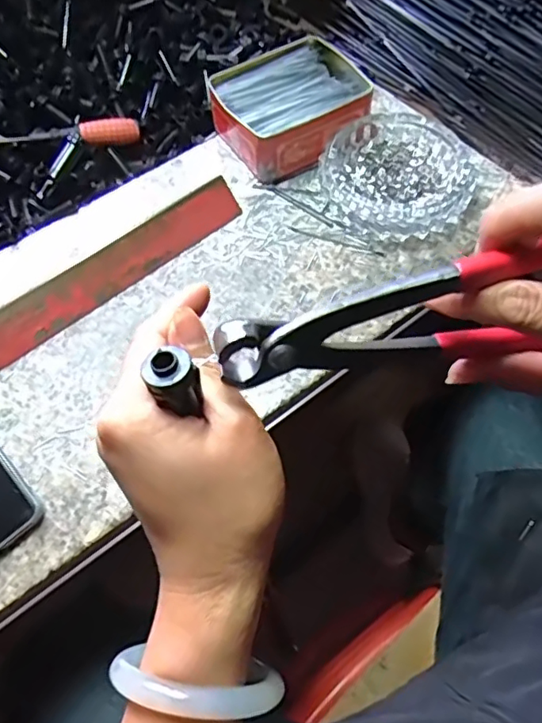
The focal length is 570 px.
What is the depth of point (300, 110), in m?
0.491
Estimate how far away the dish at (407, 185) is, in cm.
47.8
